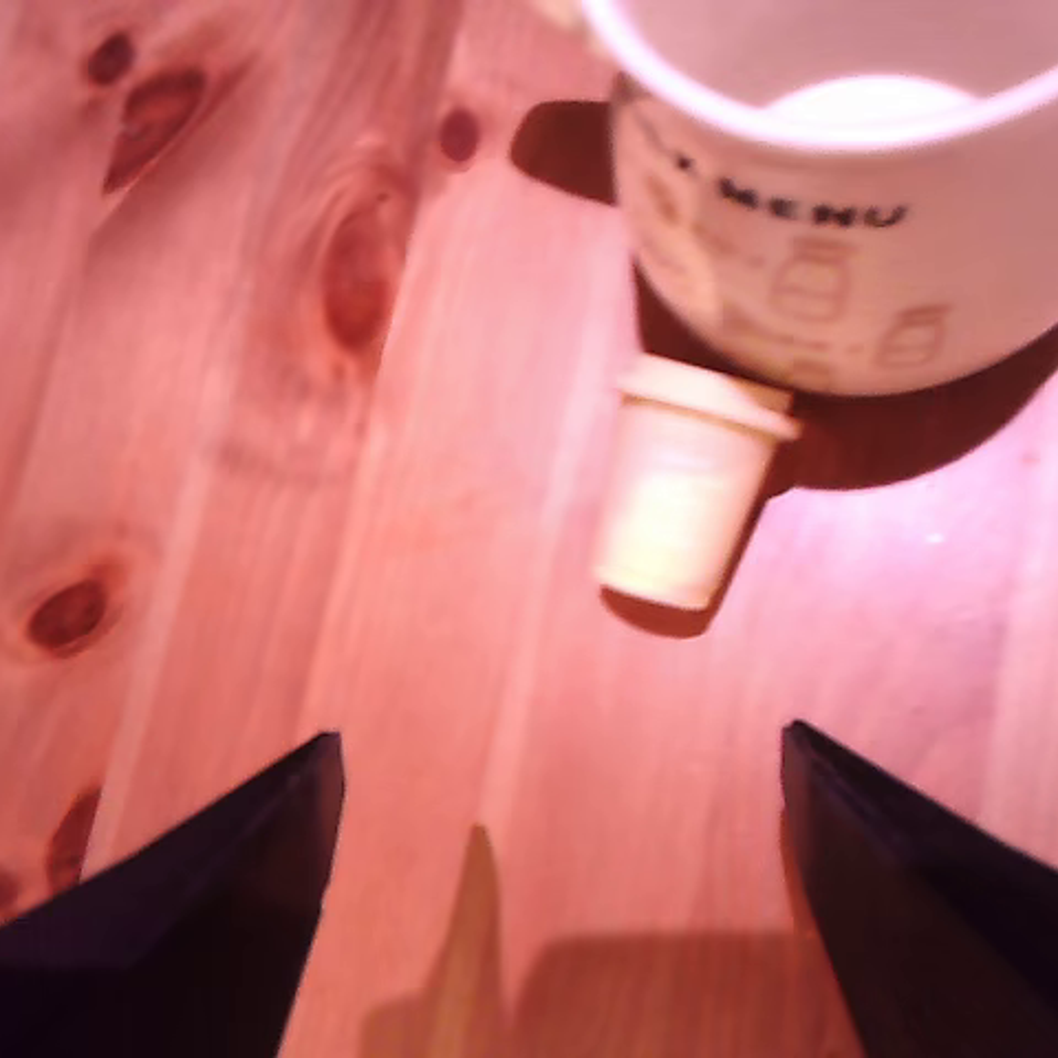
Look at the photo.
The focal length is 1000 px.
breadth of the capsule (cm) = 2.8
length of the capsule (cm) = 4.3
greater camera distance (the capsule, the cup) = capsule
the cup @ (865, 201) distance from the capsule @ (688, 483) (cm) = 6.5
